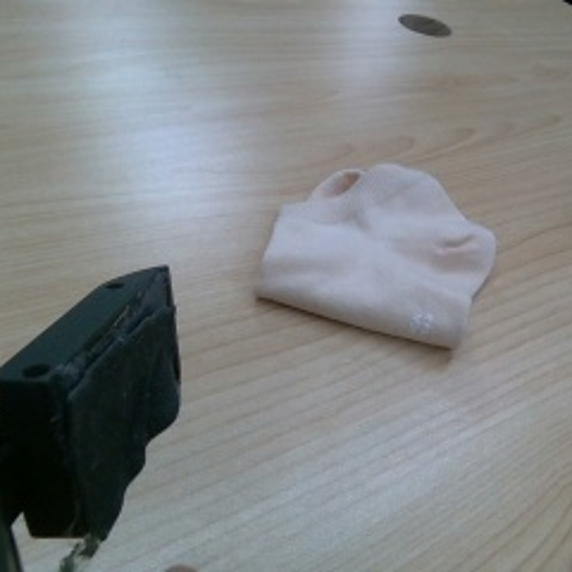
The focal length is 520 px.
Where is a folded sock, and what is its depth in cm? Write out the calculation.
Pixel: (380, 253)
Endpoints: (279, 216), (484, 279)
Size in pixels = sqrt((484 - 279)^2 + (279 - 216)^2) = 214 px
True size ≈ 9.3 cm
Distance = focal length * true size / size in pixels = 520 * 9.3 / 214 = 22.6 cm
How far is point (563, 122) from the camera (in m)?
0.37
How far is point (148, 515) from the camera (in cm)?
14.1
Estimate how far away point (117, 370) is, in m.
0.07
